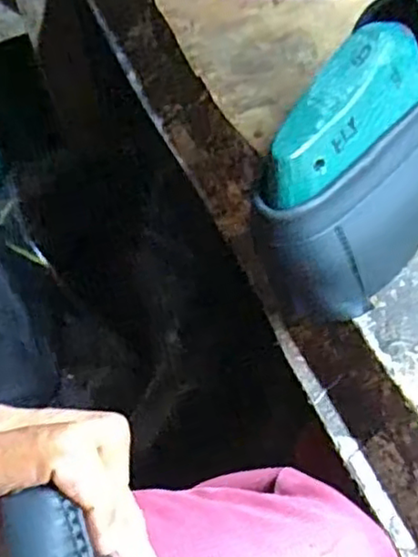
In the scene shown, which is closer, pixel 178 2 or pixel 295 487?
pixel 295 487

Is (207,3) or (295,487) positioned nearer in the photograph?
(295,487)

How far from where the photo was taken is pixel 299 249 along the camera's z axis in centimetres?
35.9

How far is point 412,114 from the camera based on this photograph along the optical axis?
1.249 feet

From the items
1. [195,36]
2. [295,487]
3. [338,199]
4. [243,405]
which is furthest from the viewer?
[243,405]

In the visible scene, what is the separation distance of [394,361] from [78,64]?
23.27 inches

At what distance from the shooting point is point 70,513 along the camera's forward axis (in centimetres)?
25.1

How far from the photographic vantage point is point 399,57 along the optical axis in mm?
371

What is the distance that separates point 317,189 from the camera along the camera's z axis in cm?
35.6

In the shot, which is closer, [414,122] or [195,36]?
[414,122]

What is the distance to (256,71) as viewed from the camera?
0.506m

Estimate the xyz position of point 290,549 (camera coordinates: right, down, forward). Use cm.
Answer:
(4.4, 14.6, 35.4)

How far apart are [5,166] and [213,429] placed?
43.6 cm

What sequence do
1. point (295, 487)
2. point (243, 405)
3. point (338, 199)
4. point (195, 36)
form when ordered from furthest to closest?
point (243, 405)
point (195, 36)
point (295, 487)
point (338, 199)

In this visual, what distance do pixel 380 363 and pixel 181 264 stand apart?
410 millimetres

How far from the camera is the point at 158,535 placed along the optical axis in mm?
364

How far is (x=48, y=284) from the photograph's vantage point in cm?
84.6

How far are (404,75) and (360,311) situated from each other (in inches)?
5.21

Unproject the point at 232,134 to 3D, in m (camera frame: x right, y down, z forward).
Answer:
(0.017, -0.100, 0.490)

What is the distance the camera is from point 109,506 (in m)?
0.261

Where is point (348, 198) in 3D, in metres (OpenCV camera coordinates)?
(0.074, -0.042, 0.363)

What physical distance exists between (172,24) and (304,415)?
0.403 m

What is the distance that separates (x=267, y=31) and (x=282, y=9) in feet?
0.084
